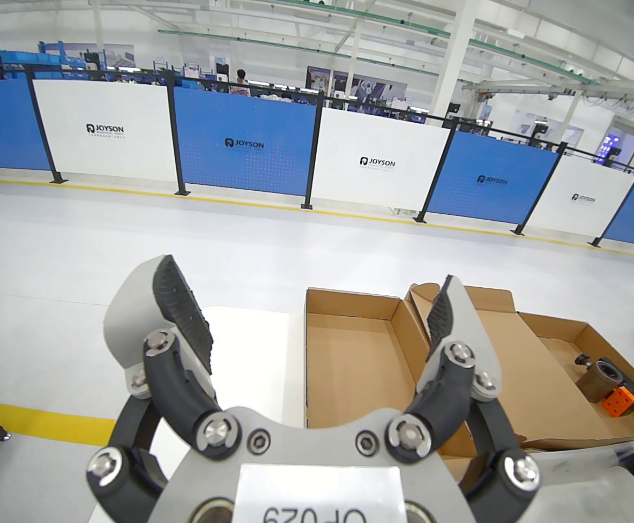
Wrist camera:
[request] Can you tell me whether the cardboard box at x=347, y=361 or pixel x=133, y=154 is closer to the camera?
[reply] the cardboard box at x=347, y=361
